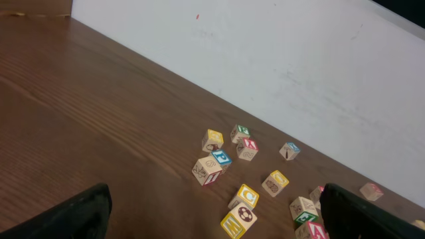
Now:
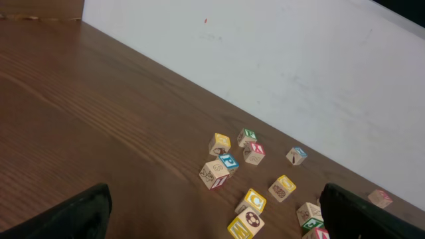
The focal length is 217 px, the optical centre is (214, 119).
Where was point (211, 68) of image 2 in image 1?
[204, 64]
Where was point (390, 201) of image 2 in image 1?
[381, 194]
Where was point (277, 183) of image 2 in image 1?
[270, 178]
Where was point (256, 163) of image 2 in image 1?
[249, 159]
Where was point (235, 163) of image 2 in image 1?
[228, 159]
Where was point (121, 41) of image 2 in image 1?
[112, 38]
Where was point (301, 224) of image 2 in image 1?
[294, 218]
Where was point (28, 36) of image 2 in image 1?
[14, 33]
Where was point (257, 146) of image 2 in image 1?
[250, 142]
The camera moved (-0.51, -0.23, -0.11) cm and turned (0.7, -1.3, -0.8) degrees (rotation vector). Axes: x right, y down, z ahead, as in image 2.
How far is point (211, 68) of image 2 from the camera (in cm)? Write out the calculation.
In image 1: (204, 64)
Lens distortion: small
With the camera's turn undone = (204, 64) rotated by (-0.7, 1.3, 0.8) degrees = (210, 67)
Disparity in x = 210 − 211 = -1 px, too small to triangulate
Depth ≈ 60.6 cm
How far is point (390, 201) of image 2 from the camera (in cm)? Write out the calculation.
In image 1: (381, 194)
Lens distortion: small
With the camera's turn undone = (381, 194) rotated by (-0.7, 1.3, 0.8) degrees = (389, 201)
Disparity in x = 389 − 390 = -1 px, too small to triangulate
Depth ≈ 51.1 cm
